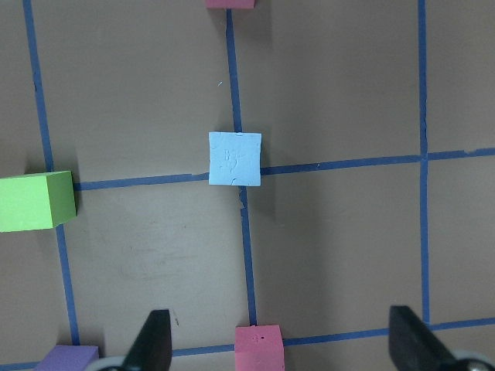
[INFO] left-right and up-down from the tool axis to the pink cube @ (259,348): Left 0.2 cm, down 17.4 cm
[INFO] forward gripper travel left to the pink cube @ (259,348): 26.4 cm
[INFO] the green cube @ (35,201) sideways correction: Left 25.6 cm
